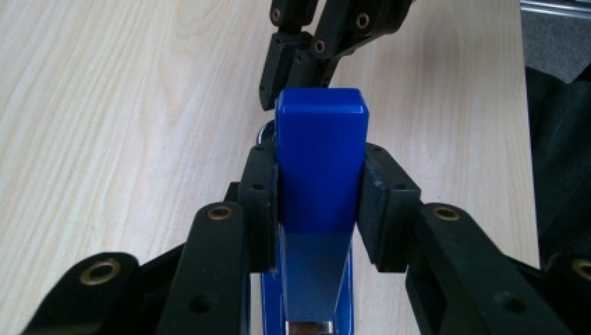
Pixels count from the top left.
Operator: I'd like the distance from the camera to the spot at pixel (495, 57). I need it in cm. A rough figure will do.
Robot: Roughly 22 centimeters
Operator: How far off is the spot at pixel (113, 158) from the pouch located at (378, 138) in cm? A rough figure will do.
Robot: Not in view
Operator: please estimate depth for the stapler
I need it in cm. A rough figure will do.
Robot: Roughly 8 centimeters
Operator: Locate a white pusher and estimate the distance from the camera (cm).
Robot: No white pusher in this image
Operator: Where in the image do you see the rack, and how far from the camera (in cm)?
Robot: Not found
